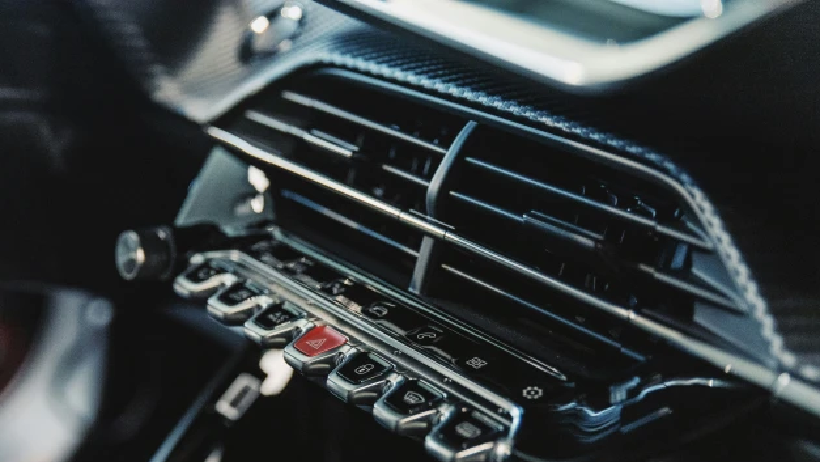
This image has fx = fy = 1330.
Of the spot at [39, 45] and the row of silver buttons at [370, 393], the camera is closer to the row of silver buttons at [370, 393].
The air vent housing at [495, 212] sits 0.576 m from the camera.
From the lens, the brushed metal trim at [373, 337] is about 0.597 m away.
